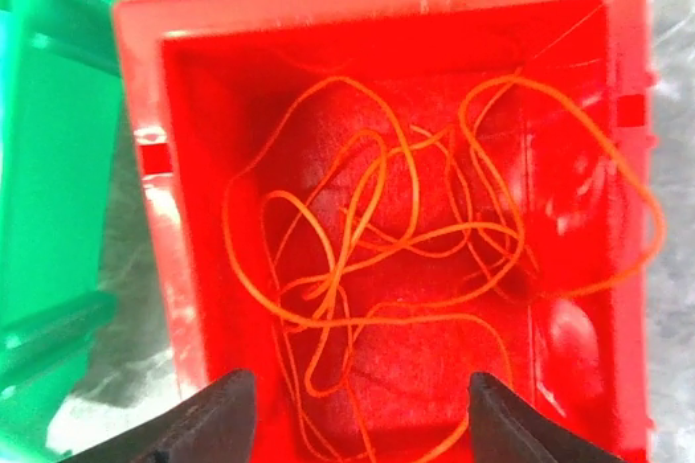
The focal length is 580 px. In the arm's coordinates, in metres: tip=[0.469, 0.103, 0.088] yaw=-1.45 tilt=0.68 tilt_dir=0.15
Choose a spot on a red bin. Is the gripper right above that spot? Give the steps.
Red bin: pixel (224, 53)
Spot straight below the gripper: (371, 325)
Offset right in the picture ≈ -0.032 m
Offset up in the picture ≈ 0.082 m
Picture right, in the arm's axes = (cos(yaw), sin(yaw)) = (cos(-1.45), sin(-1.45)) = (0.121, -0.993)
Picture up, in the arm's axes = (-sin(yaw), cos(yaw)) = (0.993, 0.121)
Move = offset right × picture right + offset up × picture up = -0.032 × (0.121, -0.993) + 0.082 × (0.993, 0.121) = (0.078, 0.042) m
Goal = tip + move = (0.469, 0.103) + (0.078, 0.042) = (0.547, 0.145) m
Distance to move = √(0.078² + 0.042²) = 0.089 m
Lined up (within 0.02 m)? 0.089 ≥ 0.02, so no
